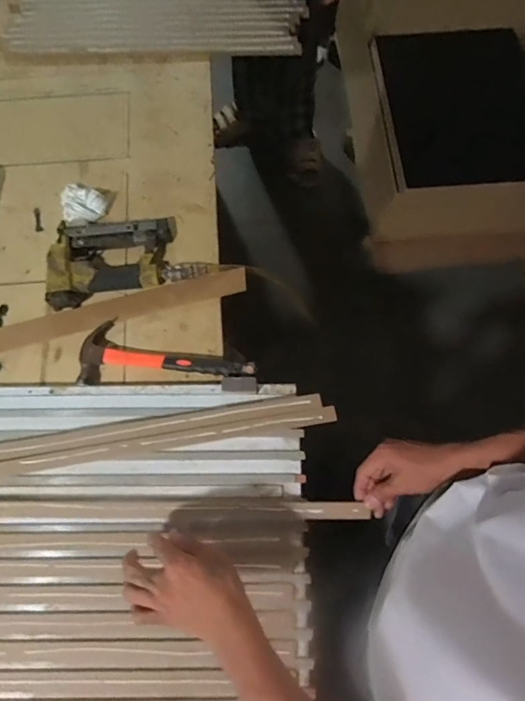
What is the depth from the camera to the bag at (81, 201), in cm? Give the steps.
Opposite edges: (60, 204), (108, 204)
Real span across the line of sight ≈ 8.2 cm
Apparent span = 108 − 60 = 48 px
Focal length ≈ 440 px
Distance = focal length × real span / apparent span = 440 × 8.2 / 48 = 75.2 cm
